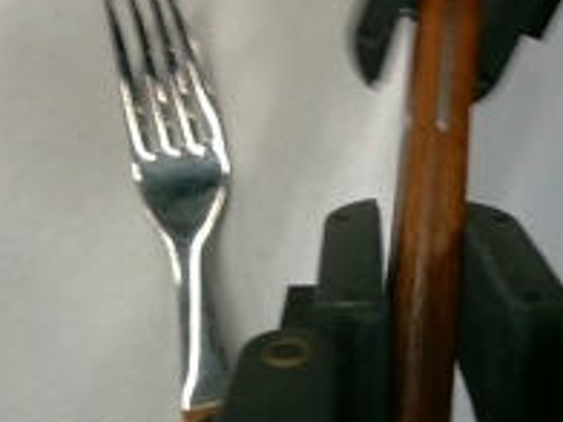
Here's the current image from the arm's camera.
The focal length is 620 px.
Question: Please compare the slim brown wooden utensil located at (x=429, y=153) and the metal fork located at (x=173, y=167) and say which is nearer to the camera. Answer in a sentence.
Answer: Between the metal fork located at (x=173, y=167) and the slim brown wooden utensil located at (x=429, y=153), the nearer to the camera turns out to be the slim brown wooden utensil.

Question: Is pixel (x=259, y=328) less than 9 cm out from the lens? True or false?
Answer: False.

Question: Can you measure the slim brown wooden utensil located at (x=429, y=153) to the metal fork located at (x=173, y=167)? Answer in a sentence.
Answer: The direct distance between the slim brown wooden utensil located at (x=429, y=153) and the metal fork located at (x=173, y=167) works out to 9.3 cm.

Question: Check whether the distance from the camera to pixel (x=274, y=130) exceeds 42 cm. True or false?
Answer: False.

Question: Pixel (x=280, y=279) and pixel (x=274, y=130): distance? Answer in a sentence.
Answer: The straight-line distance between pixel (x=280, y=279) and pixel (x=274, y=130) is 4.0 cm.

